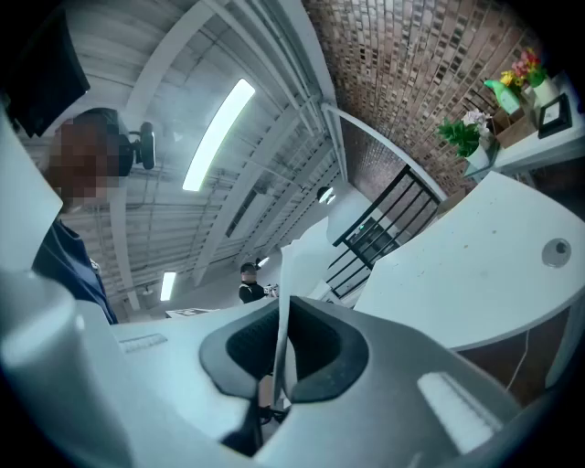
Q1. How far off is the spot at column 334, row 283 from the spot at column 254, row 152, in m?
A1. 4.648 m.

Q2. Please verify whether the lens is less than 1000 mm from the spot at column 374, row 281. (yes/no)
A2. Yes.

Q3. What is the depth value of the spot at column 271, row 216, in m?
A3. 4.008 m.

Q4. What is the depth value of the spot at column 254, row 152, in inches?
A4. 81.5 in.

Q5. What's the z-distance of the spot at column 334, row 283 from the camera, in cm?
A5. 460.8 cm.

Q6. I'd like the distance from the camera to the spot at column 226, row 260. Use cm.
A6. 411.2 cm.

